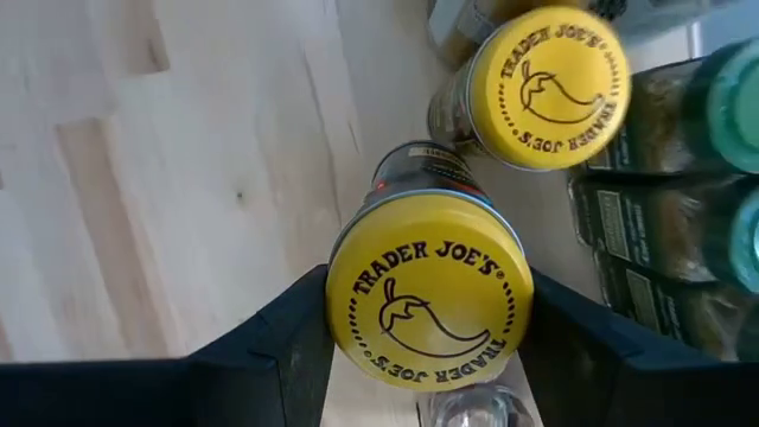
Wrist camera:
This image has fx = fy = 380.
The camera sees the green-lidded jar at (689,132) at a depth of 13.2 cm.
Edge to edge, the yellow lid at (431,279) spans 4.6 cm.
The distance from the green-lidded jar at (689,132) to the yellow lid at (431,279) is 11.6 cm.
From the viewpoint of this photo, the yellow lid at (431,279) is 8.3 cm away.
